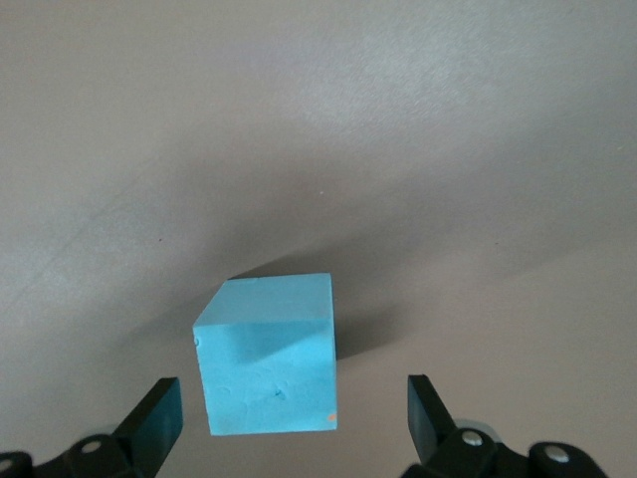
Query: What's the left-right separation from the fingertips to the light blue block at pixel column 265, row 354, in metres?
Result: Left: 0.014 m.
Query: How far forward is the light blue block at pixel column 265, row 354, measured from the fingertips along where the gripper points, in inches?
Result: 0.3 in.
